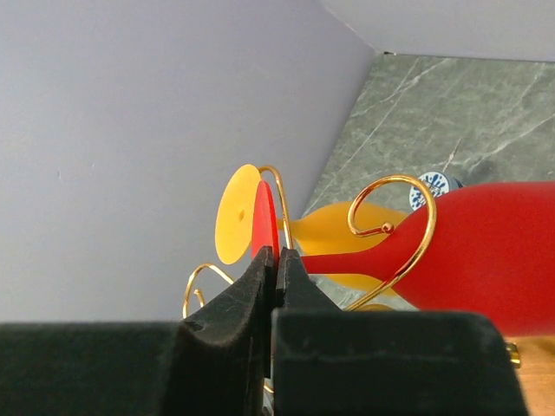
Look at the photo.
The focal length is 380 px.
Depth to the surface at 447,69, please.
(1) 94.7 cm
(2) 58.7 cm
2
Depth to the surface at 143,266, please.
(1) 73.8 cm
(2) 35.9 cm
1
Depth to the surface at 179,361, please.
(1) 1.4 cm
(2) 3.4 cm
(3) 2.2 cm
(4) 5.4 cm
2
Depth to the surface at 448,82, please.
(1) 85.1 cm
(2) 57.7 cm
2
